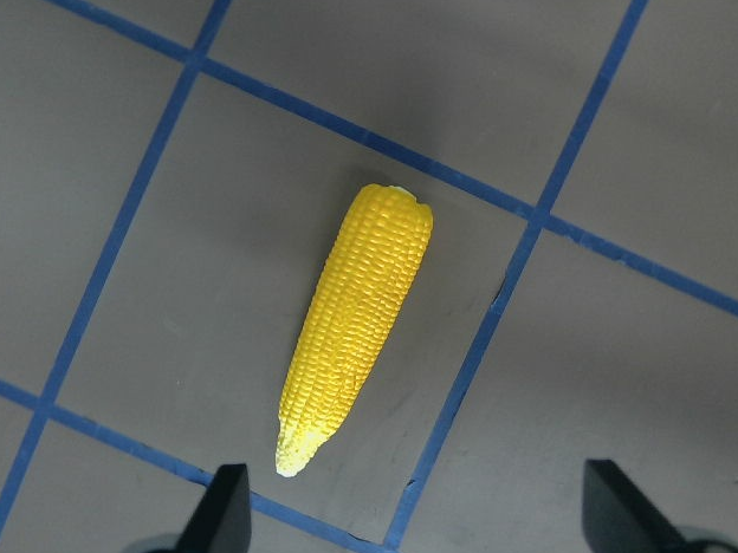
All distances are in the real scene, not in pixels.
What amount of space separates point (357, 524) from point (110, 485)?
16.0 cm

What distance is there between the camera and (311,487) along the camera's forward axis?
352 millimetres

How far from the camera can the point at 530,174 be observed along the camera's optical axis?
0.344 metres

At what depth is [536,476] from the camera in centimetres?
35.2

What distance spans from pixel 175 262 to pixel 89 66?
0.434ft

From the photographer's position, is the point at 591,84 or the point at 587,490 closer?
the point at 587,490

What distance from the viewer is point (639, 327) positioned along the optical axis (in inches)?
13.71

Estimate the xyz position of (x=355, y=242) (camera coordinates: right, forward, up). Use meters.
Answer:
(-0.008, 0.304, 0.019)

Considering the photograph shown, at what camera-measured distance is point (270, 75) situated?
1.115 feet

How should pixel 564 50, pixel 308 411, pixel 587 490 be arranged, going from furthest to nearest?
pixel 564 50
pixel 308 411
pixel 587 490

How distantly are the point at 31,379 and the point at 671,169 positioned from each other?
0.427 metres

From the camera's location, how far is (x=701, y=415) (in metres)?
0.351

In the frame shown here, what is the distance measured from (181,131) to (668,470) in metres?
0.379

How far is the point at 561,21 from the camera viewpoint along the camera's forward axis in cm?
34.0

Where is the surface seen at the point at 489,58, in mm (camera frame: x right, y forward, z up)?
(75, 340, 136)

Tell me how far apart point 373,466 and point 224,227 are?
0.588 ft

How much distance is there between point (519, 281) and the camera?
0.347 meters

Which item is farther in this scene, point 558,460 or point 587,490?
point 558,460

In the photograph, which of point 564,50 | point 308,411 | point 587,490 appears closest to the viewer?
point 587,490

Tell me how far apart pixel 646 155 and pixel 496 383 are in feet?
0.566

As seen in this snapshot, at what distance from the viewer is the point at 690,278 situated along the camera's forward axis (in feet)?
1.138

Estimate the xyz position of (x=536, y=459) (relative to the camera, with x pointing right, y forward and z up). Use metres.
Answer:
(0.108, 0.351, -0.117)

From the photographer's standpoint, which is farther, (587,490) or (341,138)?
(341,138)
